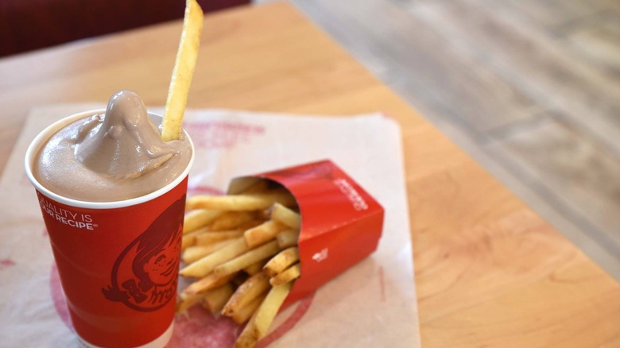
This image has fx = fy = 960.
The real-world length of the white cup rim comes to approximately 7.9 cm.
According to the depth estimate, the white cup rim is 47.0 cm from the camera.
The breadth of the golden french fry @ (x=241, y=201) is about 0.9 cm.
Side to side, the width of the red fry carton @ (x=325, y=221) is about 7.1 cm.
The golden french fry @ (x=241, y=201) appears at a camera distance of 60.2 cm.
